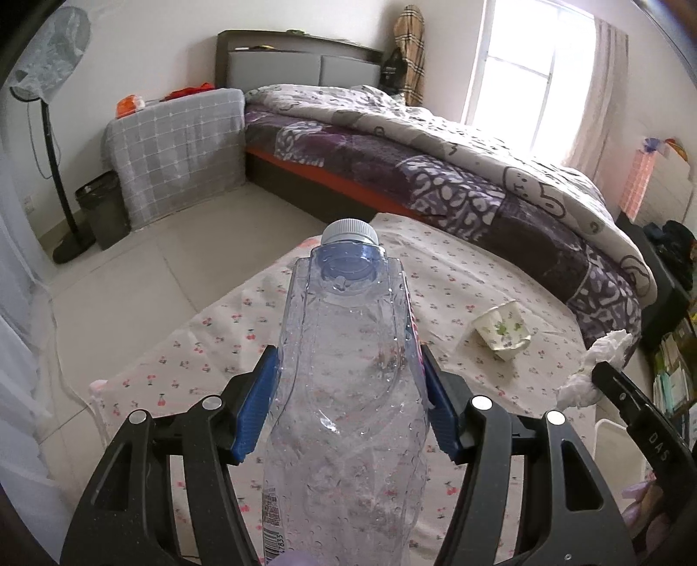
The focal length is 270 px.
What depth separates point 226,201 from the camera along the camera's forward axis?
1.141m

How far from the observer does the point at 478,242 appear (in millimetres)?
603

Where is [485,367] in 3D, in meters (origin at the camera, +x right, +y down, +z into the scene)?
(0.197, 0.119, 0.338)

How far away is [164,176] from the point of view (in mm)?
901

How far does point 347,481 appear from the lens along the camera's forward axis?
7.0 cm

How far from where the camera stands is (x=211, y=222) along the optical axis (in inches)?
39.49

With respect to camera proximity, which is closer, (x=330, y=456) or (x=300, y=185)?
(x=330, y=456)

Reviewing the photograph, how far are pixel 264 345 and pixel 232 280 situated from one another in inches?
20.81

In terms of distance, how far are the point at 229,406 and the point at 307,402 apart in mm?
28

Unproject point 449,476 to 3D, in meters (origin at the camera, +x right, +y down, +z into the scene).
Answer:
(0.112, 0.214, 0.227)

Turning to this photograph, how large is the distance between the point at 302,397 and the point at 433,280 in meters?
0.402

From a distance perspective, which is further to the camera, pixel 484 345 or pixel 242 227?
pixel 242 227

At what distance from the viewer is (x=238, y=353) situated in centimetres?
31.4

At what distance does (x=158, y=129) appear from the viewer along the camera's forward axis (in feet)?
2.473

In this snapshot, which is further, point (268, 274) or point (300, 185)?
point (300, 185)

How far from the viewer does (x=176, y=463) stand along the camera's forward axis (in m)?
0.196

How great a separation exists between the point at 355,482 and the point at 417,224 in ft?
1.926
